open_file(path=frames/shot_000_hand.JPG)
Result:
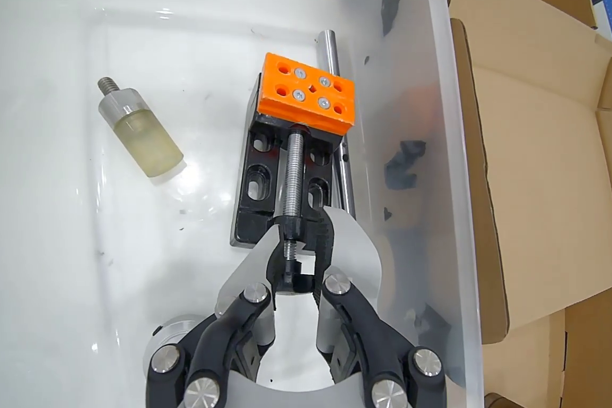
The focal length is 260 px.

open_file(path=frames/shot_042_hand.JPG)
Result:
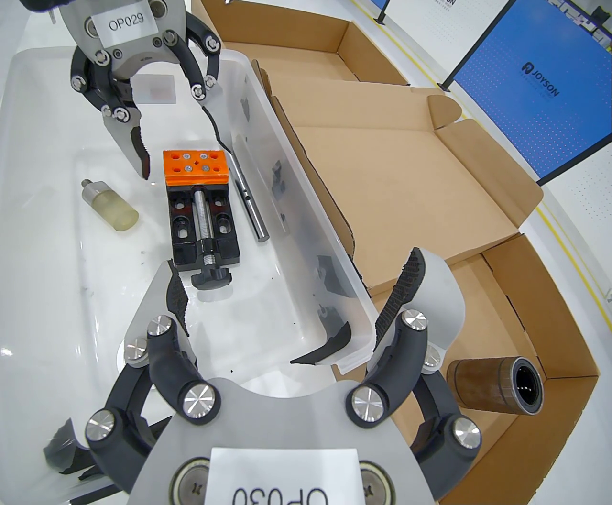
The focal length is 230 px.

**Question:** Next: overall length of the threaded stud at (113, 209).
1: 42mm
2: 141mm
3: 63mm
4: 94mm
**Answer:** 3

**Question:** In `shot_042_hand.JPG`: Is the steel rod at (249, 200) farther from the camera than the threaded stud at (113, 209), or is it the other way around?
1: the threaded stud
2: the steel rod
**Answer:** 2

